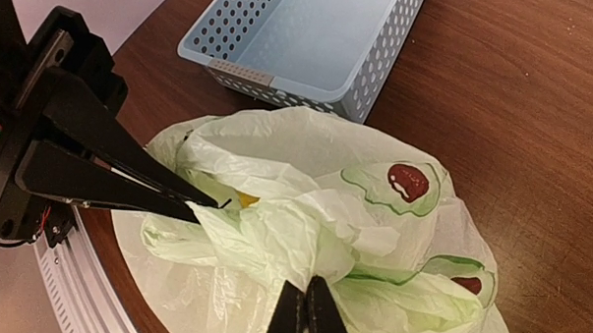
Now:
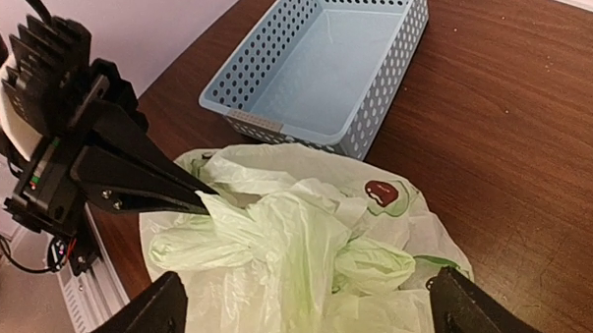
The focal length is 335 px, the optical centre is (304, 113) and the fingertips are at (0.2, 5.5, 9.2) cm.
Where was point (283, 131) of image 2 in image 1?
[273, 84]
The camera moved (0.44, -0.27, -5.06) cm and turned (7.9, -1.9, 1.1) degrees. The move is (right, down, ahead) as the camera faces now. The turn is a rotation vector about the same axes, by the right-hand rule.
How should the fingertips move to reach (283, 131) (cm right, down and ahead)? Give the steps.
Match in image 1: (273, 84)
Lens distortion: small
With the camera's turn undone = (273, 84) rotated by (-7.9, 1.9, -1.1) degrees = (284, 131)
Parallax in x = 284 - 283 = 1 px, too small to triangulate
Estimated depth: about 32.1 cm
Right of the camera = (x - centre x) * depth / focal length = (283 - 304) * 32.1 / 335 = -2.0 cm
Down from the camera = (y - centre y) * depth / focal length = (131 - 113) * 32.1 / 335 = 1.7 cm
From the fingertips = (right, down, depth) - fingertips = (-2.0, 1.7, 32.1) - (0.2, 5.5, 9.2) = (-2.2, -3.8, 22.9) cm
Between the fingers? no
